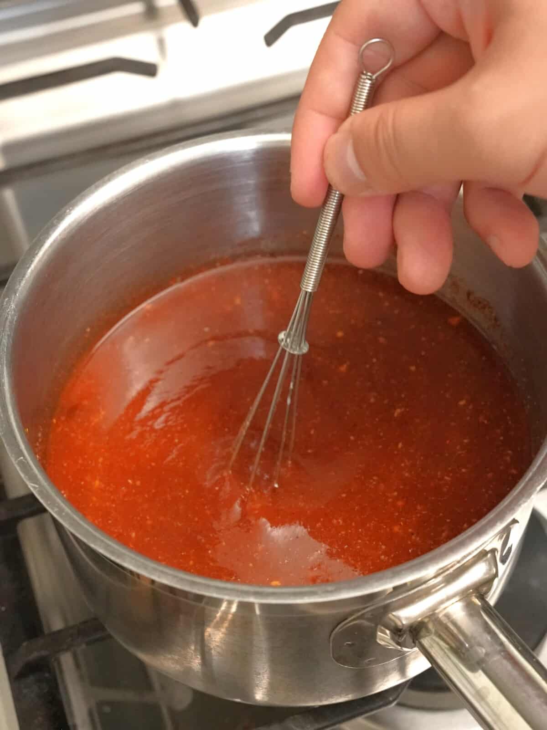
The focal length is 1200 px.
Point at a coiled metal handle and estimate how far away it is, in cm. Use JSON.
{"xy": [332, 193], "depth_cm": 32.0}
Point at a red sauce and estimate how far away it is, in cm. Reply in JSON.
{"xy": [352, 445], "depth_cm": 36.6}
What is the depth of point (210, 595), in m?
0.256
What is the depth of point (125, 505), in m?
0.355
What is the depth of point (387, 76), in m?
0.333
